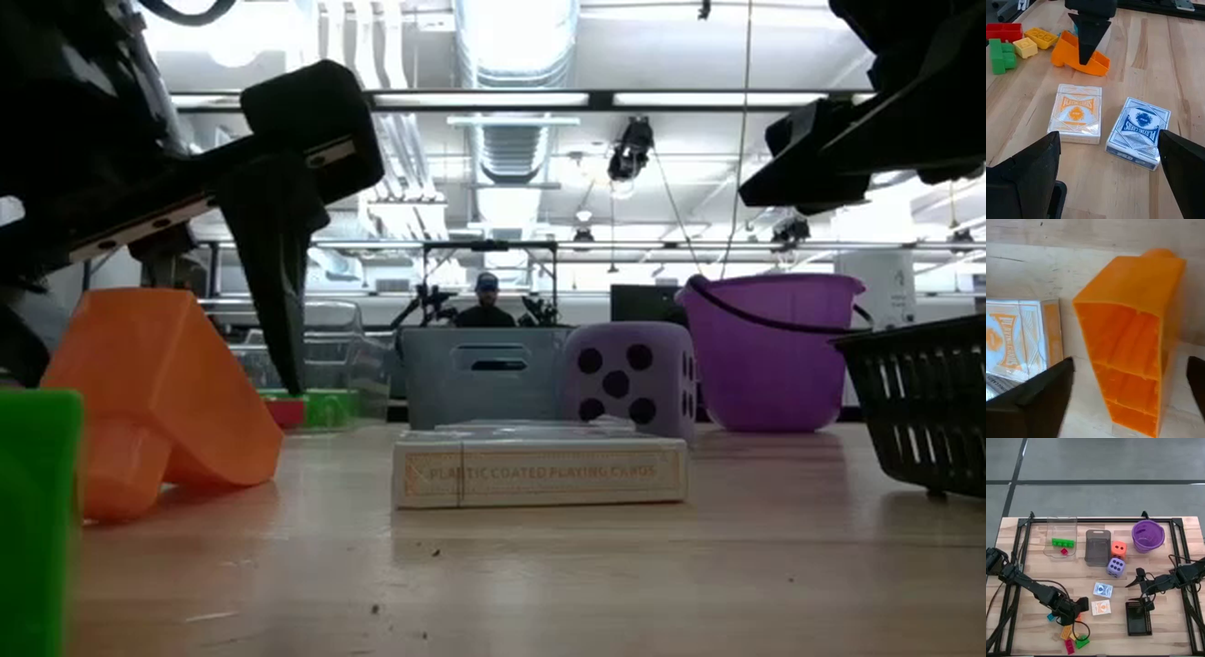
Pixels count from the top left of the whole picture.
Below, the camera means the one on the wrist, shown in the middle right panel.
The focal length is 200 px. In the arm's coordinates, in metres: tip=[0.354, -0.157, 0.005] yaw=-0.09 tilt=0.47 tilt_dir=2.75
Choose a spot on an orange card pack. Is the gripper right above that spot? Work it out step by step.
Orange card pack: at (1008, 340)
Spot straight below the gripper: (1131, 364)
Error right in the picture ≈ -0.093 m
Error up in the picture ≈ 0.005 m
Picture right, in the arm's axes = (cos(yaw), sin(yaw)) = (cos(-0.09), sin(-0.09)) = (0.996, -0.090)
Picture up, in the arm's axes = (-sin(yaw), cos(yaw)) = (0.090, 0.996)
Move = error right × picture right + error up × picture up = -0.093 × (0.996, -0.090) + 0.005 × (0.090, 0.996) = (-0.092, 0.013) m
New position = tip + move = (0.354, -0.157) + (-0.092, 0.013) = (0.262, -0.144) m
Length of the move = √((-0.092)² + 0.013²) = 0.093 m
Lined up (within 0.02 m)? 0.093 ≥ 0.02, so no
